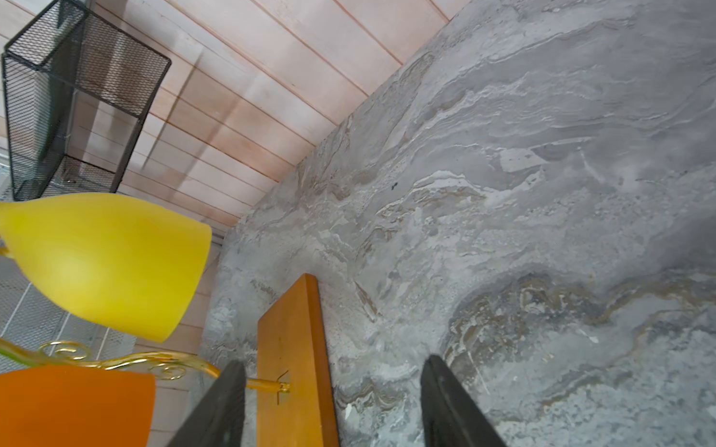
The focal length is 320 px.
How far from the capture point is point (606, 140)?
0.225m

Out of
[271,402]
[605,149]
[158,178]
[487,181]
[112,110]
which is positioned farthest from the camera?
[158,178]

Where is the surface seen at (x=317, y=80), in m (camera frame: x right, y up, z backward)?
(-0.066, 0.211, -0.487)

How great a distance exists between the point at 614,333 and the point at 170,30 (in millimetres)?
563

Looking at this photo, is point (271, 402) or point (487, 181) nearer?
point (487, 181)

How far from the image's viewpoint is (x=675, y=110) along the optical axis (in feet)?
0.663

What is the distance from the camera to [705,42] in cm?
20.1

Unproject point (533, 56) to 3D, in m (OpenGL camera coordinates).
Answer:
(0.152, 0.138, -0.287)

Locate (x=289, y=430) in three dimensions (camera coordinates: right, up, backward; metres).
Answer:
(-0.073, -0.197, -0.343)

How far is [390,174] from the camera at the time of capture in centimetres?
38.4

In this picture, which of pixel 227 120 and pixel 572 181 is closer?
pixel 572 181

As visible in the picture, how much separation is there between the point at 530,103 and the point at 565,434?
0.711ft

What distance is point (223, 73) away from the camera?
47.7cm

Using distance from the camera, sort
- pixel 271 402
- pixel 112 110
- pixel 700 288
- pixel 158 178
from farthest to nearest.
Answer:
pixel 158 178
pixel 112 110
pixel 271 402
pixel 700 288

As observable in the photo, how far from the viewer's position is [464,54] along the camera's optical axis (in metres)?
0.354

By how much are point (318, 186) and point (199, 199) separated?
389 millimetres

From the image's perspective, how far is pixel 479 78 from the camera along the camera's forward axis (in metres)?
0.326

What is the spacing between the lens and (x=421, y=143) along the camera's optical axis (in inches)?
14.23

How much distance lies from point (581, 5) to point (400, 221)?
0.228 meters

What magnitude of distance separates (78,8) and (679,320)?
1.957 feet

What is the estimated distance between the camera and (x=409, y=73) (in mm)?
422

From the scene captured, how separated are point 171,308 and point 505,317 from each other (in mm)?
225

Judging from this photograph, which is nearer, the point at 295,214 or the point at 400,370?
the point at 400,370
